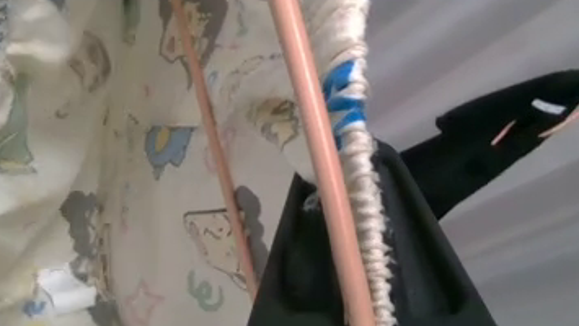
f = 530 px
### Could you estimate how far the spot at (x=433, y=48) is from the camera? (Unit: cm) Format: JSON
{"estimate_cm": 133}

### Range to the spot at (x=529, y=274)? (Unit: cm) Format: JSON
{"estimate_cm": 121}

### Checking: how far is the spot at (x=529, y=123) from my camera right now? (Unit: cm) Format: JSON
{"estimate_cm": 57}

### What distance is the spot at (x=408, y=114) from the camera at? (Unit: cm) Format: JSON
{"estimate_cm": 141}

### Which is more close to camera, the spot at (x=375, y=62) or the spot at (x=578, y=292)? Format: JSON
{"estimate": "spot at (x=578, y=292)"}

